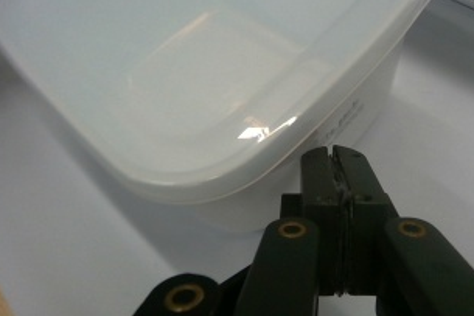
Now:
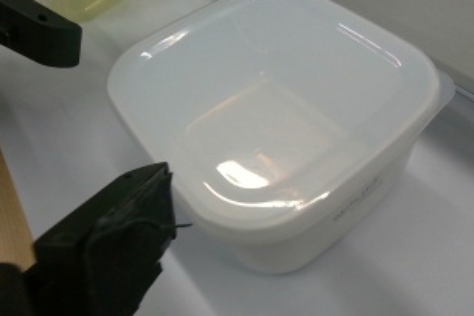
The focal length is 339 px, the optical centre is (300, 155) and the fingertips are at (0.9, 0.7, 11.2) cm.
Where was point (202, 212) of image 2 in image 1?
[139, 175]
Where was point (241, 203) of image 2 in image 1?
[190, 151]
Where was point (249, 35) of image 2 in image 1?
out of view
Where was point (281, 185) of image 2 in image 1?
[235, 120]
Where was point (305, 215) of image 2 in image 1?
[270, 148]
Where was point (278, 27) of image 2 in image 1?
out of view
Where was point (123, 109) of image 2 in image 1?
[18, 56]
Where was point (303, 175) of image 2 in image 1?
[259, 105]
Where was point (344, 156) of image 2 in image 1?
[305, 77]
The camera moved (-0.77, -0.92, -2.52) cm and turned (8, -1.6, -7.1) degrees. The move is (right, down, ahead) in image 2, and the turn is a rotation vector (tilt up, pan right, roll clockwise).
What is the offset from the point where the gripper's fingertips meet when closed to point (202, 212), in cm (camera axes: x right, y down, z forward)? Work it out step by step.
In image 1: (139, 175)
Lens distortion: small
Without the rotation = (139, 175) rotated by (-8, 1.6, 7.1) degrees = (144, 203)
Disparity in x = 144 - 202 = -58 px
Pixels from centre = 144 - 300 = -156 px
Depth = (focal length * move right - pixels from centre * move ahead) / disparity = (339 * (-0.77) - (-156) * (-2.52)) / (-58) = (-261.03 - 393.12) / (-58) = -654.15 / (-58) = 11.3 cm
Right of the camera = (x - centre x) * depth / focal length = (202 - 300) * 11.3 / 339 = -3.3 cm
Down from the camera = (y - centre y) * depth / focal length = (212 - 155) * 11.3 / 339 = 1.9 cm
Offset = (right, down, depth) - fingertips = (-3.3, 1.9, 11.3) - (0.9, 0.7, 11.2) = (-4.2, 1.2, 0.1) cm
Would the fingertips close on that exact spot? maybe
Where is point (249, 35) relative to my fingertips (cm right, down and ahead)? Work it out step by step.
In image 1: out of view, so can't triangulate
Depth ~ 15.9 cm
Right of the camera = (x - centre x) * depth / focal length = (249 - 300) * 15.9 / 339 = -2.4 cm
Down from the camera = (y - centre y) * depth / focal length = (35 - 155) * 15.9 / 339 = -5.6 cm
Offset = (right, down, depth) - fingertips = (-2.4, -5.6, 15.9) - (0.9, 0.7, 11.2) = (-3.3, -6.3, 4.7) cm
Would the fingertips close on that exact spot? no
